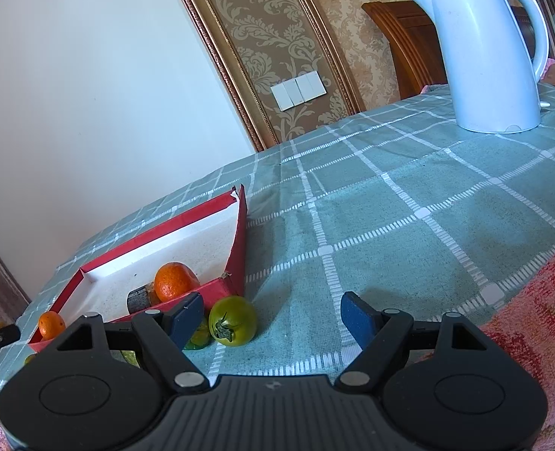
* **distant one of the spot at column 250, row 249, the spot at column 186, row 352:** The spot at column 250, row 249
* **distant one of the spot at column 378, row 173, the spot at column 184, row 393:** The spot at column 378, row 173
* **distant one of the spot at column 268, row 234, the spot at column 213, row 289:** The spot at column 268, row 234
